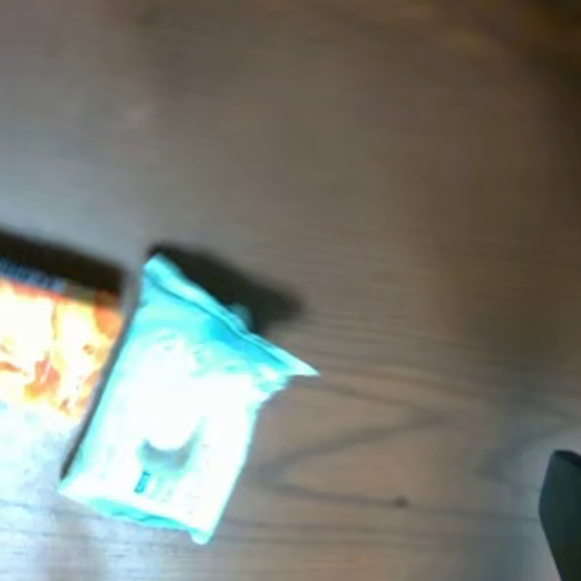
**Question:** In gripper-forward terms, how far away is the packet located at (158, 462) from the tips?
**Answer:** 138 mm

**Question:** So is the packet located at (158, 462) left of the fingers, or right of them?
**Answer:** left

